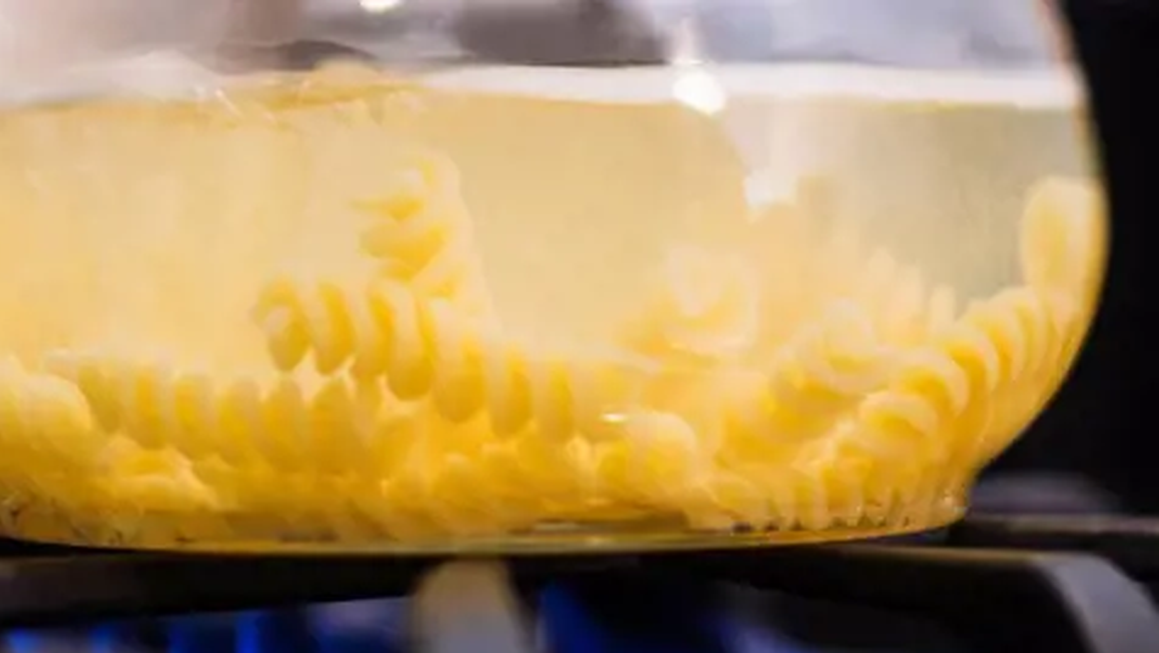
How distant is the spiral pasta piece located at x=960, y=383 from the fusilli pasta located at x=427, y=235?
around 73mm

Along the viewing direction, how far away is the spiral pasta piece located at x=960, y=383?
around 414mm

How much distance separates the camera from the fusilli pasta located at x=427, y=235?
around 394mm

